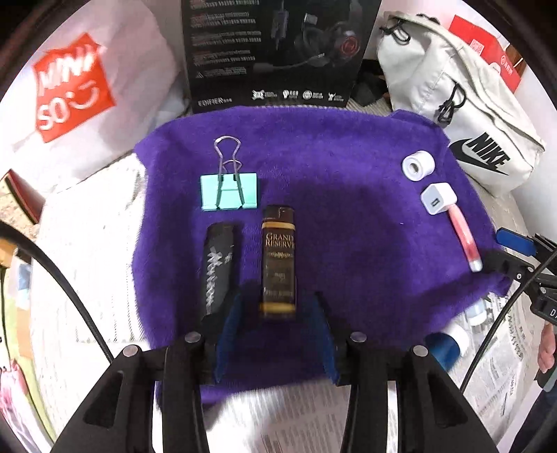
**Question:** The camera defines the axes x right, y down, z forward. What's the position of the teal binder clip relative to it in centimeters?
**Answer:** (-3.4, -3.7, 15.2)

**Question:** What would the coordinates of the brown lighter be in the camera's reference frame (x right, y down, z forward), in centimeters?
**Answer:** (0.3, 0.6, 13.8)

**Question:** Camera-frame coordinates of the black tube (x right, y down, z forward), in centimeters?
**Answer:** (-3.6, 1.7, 12.9)

